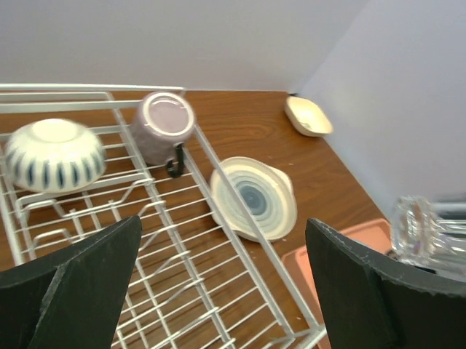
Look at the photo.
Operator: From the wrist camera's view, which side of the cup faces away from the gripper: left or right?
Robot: left
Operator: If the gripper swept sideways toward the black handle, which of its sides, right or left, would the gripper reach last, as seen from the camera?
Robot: left
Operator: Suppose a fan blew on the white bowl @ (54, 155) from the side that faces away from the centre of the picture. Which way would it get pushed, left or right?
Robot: right
